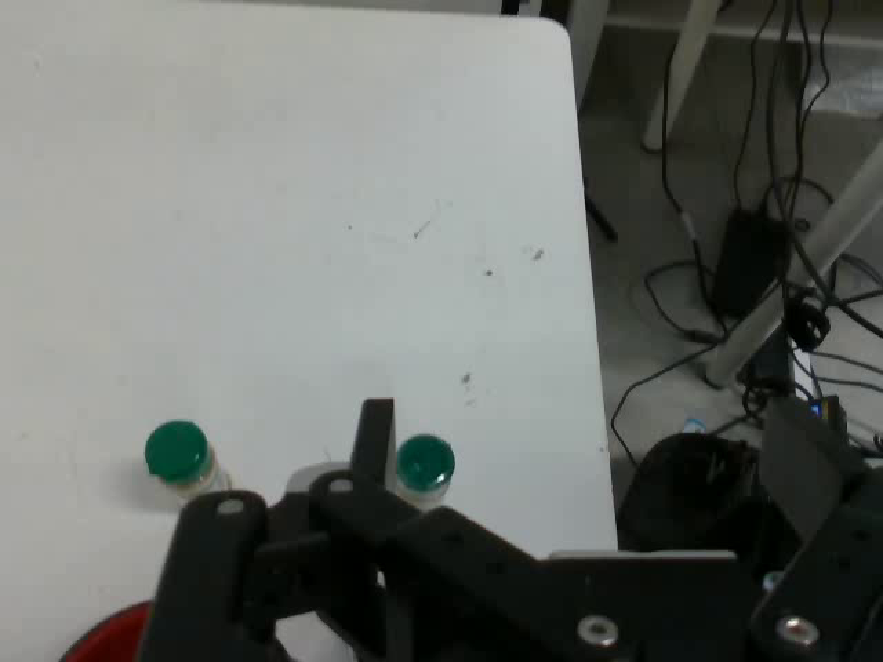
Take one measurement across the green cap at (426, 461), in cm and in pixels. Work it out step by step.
True span ≈ 3.5 cm
Edge pixels: (426, 435), (426, 491)
Span in pixels = 491 - 435 = 56 px
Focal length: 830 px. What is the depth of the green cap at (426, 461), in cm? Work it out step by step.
Distance from the camera = focal length · true span / span in pixels = 830 · 3.5 / 56 = 51.9 cm
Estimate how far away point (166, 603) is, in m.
0.107
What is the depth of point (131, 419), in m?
0.619
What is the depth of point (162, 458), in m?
0.503
